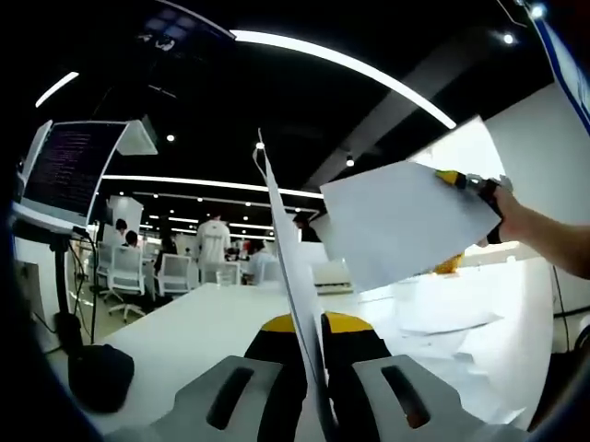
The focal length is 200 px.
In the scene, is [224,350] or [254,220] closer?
[224,350]

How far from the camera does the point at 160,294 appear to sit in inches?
69.43

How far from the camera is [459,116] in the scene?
1.934 metres

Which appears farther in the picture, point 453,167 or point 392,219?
point 453,167

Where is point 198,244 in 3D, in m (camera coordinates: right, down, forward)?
(-1.612, 0.337, 2.383)

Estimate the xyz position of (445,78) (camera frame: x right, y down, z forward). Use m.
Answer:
(1.508, -1.617, 1.371)

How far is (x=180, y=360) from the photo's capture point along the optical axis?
0.141 metres

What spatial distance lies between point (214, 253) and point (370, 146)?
9.674 ft

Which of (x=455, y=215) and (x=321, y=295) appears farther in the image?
(x=321, y=295)

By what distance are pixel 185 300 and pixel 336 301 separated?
0.492m

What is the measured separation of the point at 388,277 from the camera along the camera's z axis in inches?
10.58

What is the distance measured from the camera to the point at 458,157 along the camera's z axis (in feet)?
7.048

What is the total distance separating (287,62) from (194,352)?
2447 mm

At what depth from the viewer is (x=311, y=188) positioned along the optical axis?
15.989 feet

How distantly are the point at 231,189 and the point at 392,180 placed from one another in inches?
205.68

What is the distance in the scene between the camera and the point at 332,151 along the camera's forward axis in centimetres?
325.9

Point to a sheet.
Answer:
(290,267)

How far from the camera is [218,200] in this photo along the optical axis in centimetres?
499.4
